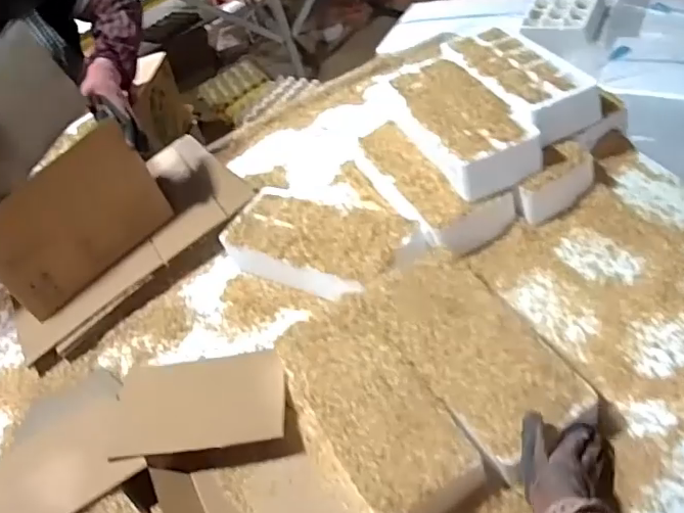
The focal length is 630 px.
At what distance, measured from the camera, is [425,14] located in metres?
1.898

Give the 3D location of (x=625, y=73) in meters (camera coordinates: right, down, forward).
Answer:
(0.616, -0.427, 1.270)

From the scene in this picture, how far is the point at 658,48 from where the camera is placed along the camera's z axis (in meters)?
1.336

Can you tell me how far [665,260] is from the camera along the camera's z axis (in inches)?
30.23

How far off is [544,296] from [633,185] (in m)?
0.252

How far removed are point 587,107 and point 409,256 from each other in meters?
0.347

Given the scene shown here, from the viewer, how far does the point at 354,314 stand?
2.487ft

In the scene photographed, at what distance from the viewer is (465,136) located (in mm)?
831

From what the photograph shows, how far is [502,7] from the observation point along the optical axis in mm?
1660

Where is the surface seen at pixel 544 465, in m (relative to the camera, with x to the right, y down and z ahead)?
(0.179, 0.189, 0.523)

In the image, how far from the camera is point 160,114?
2027mm

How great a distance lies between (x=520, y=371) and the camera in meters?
0.640

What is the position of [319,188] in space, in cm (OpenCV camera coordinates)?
(-3.9, -11.5, 107.1)

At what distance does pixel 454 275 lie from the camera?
2.502ft
